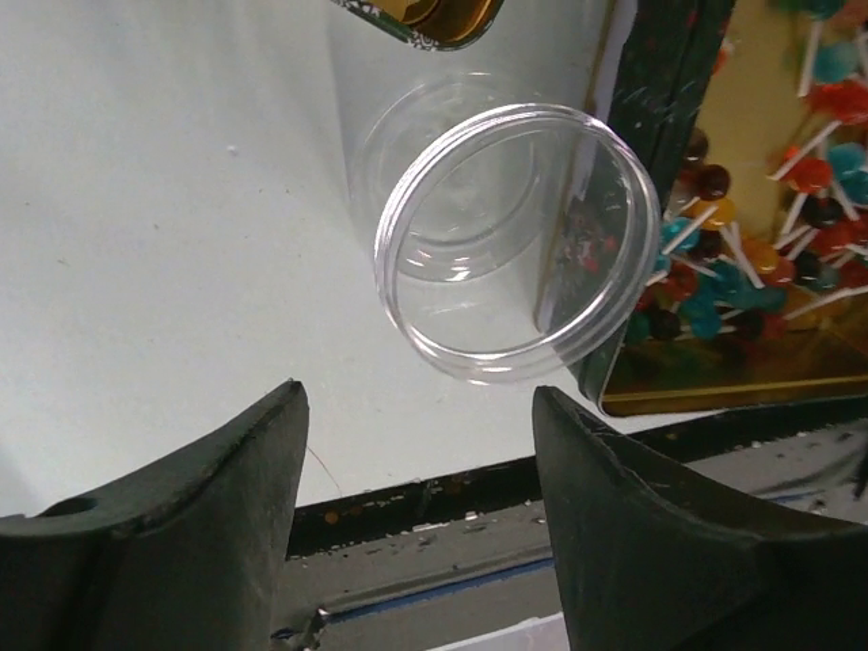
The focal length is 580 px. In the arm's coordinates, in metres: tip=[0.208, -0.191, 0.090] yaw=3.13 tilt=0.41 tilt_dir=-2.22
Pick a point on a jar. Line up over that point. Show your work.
Jar: at (506, 206)
Going straight down, the gripper lands at: (360, 258)
Error right in the picture ≈ 0.057 m
Error up in the picture ≈ 0.016 m
Picture right, in the arm's axes = (cos(yaw), sin(yaw)) = (cos(3.13), sin(3.13)) = (-1.000, 0.012)
Picture up, in the arm's axes = (-sin(yaw), cos(yaw)) = (-0.012, -1.000)
Move = error right × picture right + error up × picture up = 0.057 × (-1.000, 0.012) + 0.016 × (-0.012, -1.000) = (-0.057, -0.015) m
Target = tip + move = (0.208, -0.191) + (-0.057, -0.015) = (0.151, -0.206) m
Length of the move = √((-0.057)² + (-0.015)²) = 0.059 m
Lined up already (within 0.02 m)? 0.059 ≥ 0.02, so no
